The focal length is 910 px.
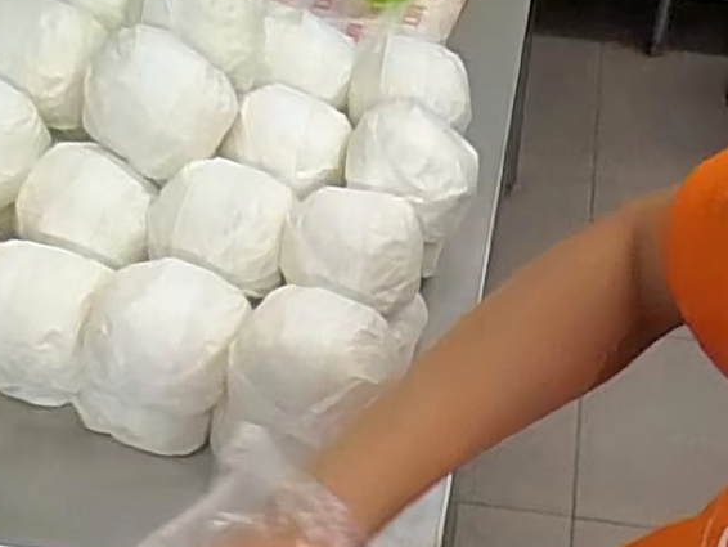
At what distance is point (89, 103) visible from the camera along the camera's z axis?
1.852ft

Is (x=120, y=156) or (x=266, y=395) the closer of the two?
(x=266, y=395)

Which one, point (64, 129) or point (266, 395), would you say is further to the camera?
point (64, 129)

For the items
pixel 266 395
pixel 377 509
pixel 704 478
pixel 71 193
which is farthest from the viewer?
pixel 704 478

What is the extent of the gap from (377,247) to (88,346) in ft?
0.546

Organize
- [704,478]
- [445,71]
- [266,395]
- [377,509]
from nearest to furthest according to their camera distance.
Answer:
[377,509] < [266,395] < [445,71] < [704,478]

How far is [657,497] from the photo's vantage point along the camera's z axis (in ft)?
4.620

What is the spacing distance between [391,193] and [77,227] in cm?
18.4

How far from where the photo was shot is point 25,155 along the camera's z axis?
0.558 metres

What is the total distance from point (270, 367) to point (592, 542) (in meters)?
1.032

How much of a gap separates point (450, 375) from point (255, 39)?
313mm

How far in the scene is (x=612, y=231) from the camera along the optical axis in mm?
398

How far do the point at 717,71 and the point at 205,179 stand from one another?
1.754m

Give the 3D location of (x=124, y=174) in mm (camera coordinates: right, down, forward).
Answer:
(-143, -59, 574)

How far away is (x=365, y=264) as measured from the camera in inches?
20.56

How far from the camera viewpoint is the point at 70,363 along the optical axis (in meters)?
0.522

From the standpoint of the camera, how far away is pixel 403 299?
1.765 feet

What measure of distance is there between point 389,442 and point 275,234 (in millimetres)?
198

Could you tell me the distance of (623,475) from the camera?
1.381m

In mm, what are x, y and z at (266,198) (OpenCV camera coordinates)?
(-57, -44, 563)

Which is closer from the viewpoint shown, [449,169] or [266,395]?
[266,395]

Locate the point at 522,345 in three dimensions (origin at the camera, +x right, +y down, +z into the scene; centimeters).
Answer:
(7.1, 3.2, 40.1)

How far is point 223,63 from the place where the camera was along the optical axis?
60.5 cm
